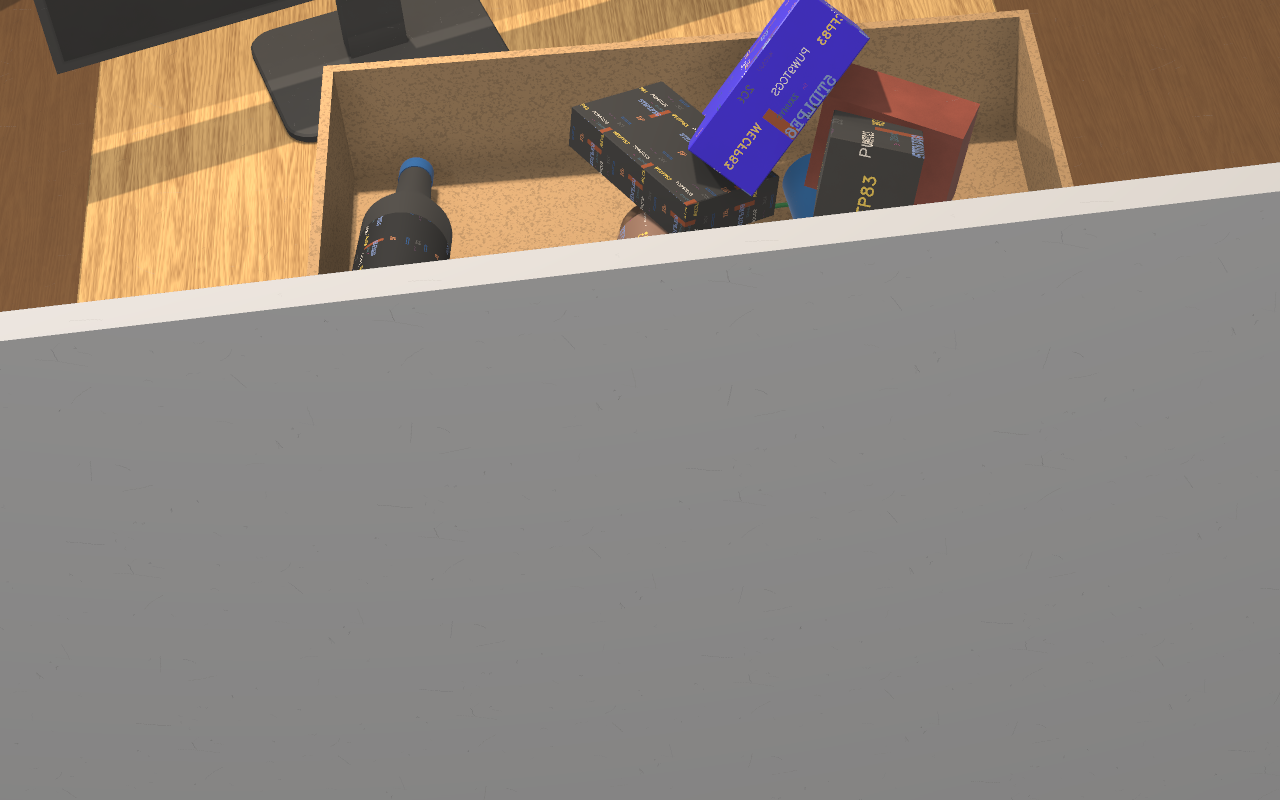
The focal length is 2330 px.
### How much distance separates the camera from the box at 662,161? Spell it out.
One hundred eighty-four centimetres.

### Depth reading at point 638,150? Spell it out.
One hundred eighty-five centimetres.

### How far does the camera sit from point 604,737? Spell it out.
One hundred thirty-seven centimetres.

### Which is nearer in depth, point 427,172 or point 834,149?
Point 834,149.

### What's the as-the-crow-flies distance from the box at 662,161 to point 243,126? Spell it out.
Forty-eight centimetres.

